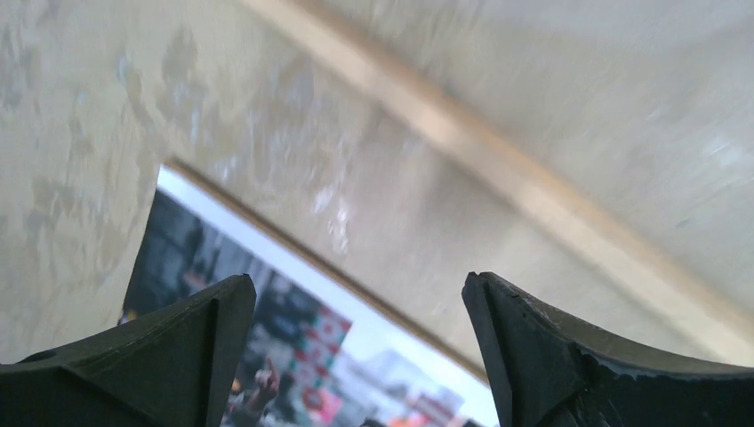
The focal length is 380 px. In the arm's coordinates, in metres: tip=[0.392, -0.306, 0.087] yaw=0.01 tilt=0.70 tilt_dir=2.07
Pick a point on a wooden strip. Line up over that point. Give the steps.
Wooden strip: at (684, 302)
Where the gripper would land: (417, 233)
Gap right in the image ≈ 0.132 m
Gap up in the image ≈ -0.021 m
Image right, in the arm's axes = (cos(yaw), sin(yaw)) = (cos(0.01), sin(0.01)) = (1.000, 0.010)
Image up, in the arm's axes = (-sin(yaw), cos(yaw)) = (-0.010, 1.000)
Move = gap right × image right + gap up × image up = 0.132 × (1.000, 0.010) + (-0.021) × (-0.010, 1.000) = (0.132, -0.020) m
Target = tip + move = (0.392, -0.306) + (0.132, -0.020) = (0.524, -0.326) m
Distance to move = √(0.132² + (-0.020)²) = 0.134 m
Lined up before the move (within 0.02 m)? 0.134 ≥ 0.02, so no
